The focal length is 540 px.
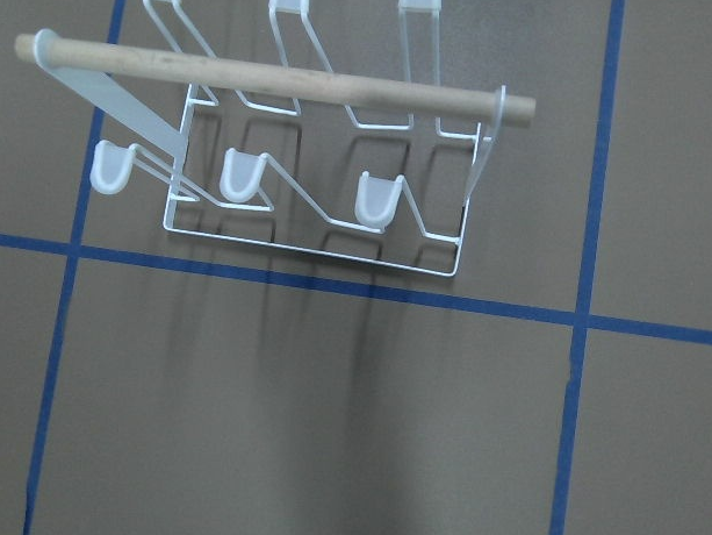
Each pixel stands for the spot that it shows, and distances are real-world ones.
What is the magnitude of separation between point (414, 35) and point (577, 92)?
0.131 m

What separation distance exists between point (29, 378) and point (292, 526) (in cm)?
24.2

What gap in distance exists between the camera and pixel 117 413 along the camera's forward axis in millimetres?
422

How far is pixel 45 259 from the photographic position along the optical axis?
43.8 centimetres

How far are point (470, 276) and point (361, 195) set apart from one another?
0.173m

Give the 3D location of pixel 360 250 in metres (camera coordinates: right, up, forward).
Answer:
(0.003, 0.013, 0.408)

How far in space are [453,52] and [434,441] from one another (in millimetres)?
293

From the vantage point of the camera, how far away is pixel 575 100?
400 mm

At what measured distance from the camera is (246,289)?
1.369 feet

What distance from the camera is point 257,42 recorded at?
1.412 feet

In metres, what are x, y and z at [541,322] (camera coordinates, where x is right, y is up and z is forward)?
(0.135, -0.040, 0.392)

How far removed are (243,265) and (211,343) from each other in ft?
0.214

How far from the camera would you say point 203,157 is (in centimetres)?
42.7

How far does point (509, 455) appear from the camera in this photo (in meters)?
0.388

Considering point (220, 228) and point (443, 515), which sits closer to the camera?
point (443, 515)

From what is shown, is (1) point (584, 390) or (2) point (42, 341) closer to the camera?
(1) point (584, 390)

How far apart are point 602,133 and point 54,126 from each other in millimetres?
437

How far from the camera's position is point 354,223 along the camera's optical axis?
41.1 centimetres

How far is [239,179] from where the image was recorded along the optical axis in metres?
0.260

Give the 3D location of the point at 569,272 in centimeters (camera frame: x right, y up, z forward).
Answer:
(15.5, -0.4, 39.2)

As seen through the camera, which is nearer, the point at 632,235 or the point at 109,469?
the point at 632,235
